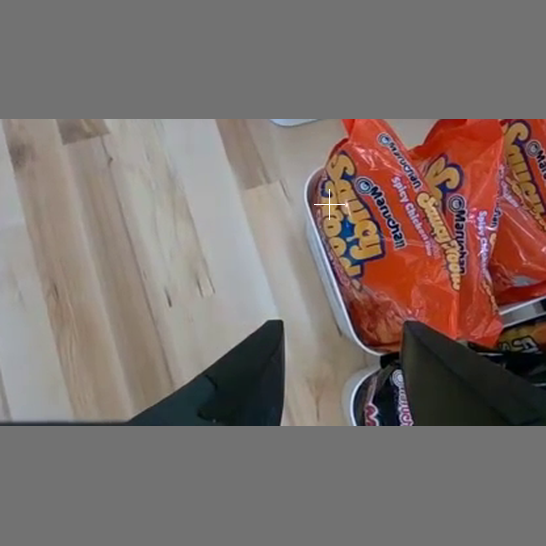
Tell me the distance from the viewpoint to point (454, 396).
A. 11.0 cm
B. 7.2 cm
B.
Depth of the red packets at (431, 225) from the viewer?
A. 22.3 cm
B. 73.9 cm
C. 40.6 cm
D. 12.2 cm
A.
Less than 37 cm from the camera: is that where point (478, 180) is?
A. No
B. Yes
B.
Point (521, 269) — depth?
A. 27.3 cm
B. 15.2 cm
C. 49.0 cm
A.
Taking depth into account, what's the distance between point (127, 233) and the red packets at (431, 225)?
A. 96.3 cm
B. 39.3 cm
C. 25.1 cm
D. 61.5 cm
C.
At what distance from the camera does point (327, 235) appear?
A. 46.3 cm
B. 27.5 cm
B.
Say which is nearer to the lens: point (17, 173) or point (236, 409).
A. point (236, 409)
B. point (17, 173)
A.
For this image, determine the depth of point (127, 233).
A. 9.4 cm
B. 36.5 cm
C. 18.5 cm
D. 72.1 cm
B.
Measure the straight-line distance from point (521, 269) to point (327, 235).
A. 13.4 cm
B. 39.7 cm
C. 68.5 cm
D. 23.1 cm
A.
